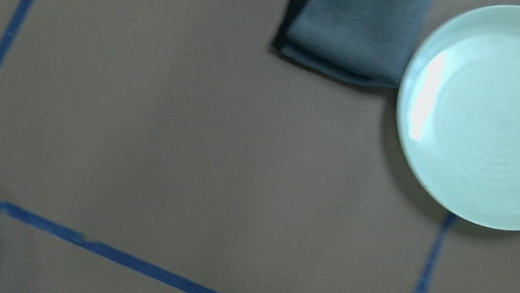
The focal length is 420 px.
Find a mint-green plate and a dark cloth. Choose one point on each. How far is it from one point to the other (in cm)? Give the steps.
Mint-green plate: at (495, 116), depth ≈ 35.4 cm
Dark cloth: at (358, 22), depth ≈ 33.7 cm
Offset in the image plane ≈ 13.8 cm
Depth offset = 35.4 - 33.7 = 1.7 cm
Straight-line distance = √(offset in the image plane² + depth offset²) = √(13.8² + 1.7²) = 13.9 cm
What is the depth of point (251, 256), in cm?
33.8
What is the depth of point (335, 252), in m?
0.342
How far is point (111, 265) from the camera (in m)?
0.332
